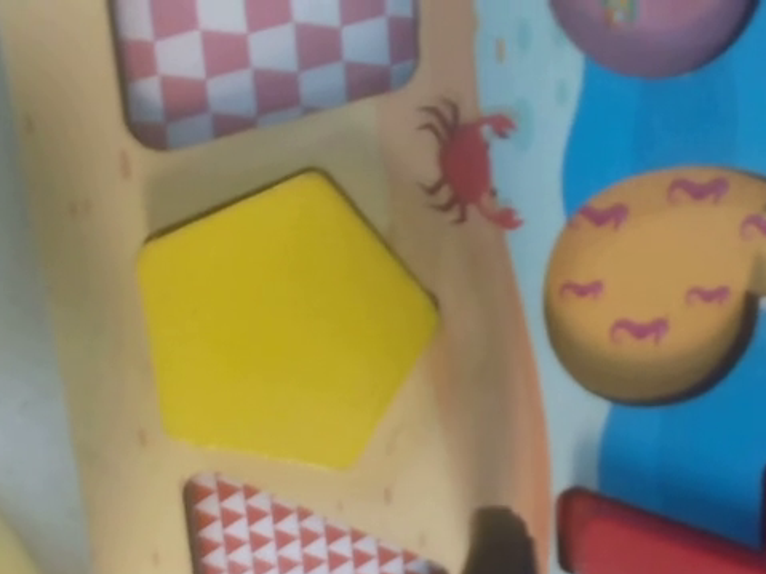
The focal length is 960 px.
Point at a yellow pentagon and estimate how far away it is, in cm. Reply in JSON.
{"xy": [290, 323], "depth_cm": 11.5}
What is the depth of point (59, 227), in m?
0.117
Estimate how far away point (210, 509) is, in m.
0.131
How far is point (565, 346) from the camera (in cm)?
12.6
